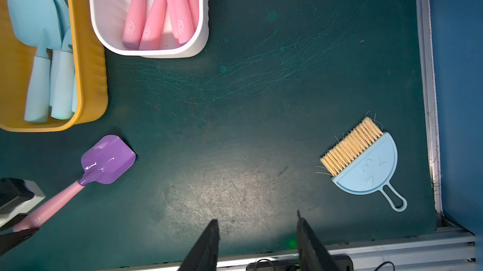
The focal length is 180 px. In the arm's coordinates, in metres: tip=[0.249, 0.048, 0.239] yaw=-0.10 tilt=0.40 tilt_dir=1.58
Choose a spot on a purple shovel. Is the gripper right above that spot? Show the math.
Purple shovel: pixel (108, 159)
Where the gripper would land: (260, 153)
Error right in the image ≈ -0.275 m
Error up in the image ≈ -0.013 m
Image right, in the arm's axes = (cos(yaw), sin(yaw)) = (cos(-0.10), sin(-0.10)) = (0.995, -0.100)
Image up, in the arm's axes = (-sin(yaw), cos(yaw)) = (0.100, 0.995)
Move = error right * image right + error up * image up = -0.275 * (0.995, -0.100) + (-0.013) * (0.100, 0.995) = (-0.275, 0.015) m
New position = tip + move = (0.249, 0.048) + (-0.275, 0.015) = (-0.026, 0.063) m
Distance to move = sqrt((-0.275)^2 + 0.015^2) = 0.275 m
Lined up (within 0.02 m)? 0.275 >= 0.02, so no
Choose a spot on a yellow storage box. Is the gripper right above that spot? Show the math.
Yellow storage box: pixel (92, 98)
Where the gripper would land: (260, 153)
Error right in the image ≈ -0.277 m
Error up in the image ≈ 0.088 m
Image right, in the arm's axes = (cos(yaw), sin(yaw)) = (cos(-0.10), sin(-0.10)) = (0.995, -0.100)
Image up, in the arm's axes = (-sin(yaw), cos(yaw)) = (0.100, 0.995)
Move = error right * image right + error up * image up = -0.277 * (0.995, -0.100) + 0.088 * (0.100, 0.995) = (-0.267, 0.115) m
New position = tip + move = (0.249, 0.048) + (-0.267, 0.115) = (-0.018, 0.163) m
Distance to move = sqrt((-0.267)^2 + 0.115^2) = 0.291 m
Lined up (within 0.02 m)? 0.291 >= 0.02, so no
